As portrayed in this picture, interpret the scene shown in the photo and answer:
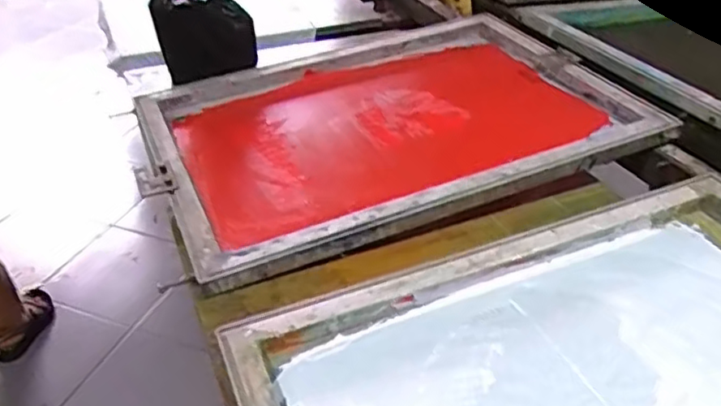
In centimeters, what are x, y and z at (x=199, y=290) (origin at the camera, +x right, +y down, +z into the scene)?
(-18.8, 10.2, 74.8)

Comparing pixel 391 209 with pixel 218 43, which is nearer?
pixel 391 209

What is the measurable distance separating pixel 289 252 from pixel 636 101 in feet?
2.155

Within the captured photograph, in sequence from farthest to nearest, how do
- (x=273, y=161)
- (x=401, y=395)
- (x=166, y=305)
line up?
(x=166, y=305) > (x=273, y=161) > (x=401, y=395)

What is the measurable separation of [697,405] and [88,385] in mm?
1680

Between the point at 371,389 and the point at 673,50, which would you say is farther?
the point at 673,50

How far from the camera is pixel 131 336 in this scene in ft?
6.622

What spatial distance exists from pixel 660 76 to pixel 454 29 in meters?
0.433

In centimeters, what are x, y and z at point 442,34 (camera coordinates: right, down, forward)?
(17.4, -35.8, 136.9)

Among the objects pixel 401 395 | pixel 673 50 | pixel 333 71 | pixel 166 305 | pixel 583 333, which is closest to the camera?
pixel 401 395

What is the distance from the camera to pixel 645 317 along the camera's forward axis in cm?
69.9

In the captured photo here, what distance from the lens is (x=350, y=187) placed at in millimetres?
947

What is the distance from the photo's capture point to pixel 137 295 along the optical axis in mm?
2150

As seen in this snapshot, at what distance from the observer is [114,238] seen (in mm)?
2518

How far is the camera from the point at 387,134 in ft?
3.437

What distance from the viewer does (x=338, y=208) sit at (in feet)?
2.931

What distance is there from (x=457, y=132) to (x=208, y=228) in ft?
1.461

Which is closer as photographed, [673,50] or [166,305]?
[673,50]

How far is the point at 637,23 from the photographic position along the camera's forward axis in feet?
4.776

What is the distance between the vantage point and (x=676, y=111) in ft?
3.406

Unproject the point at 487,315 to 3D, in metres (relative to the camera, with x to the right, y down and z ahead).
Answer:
(0.138, 0.123, 0.700)

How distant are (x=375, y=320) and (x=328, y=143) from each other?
0.400 m

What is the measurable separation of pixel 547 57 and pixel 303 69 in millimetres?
463
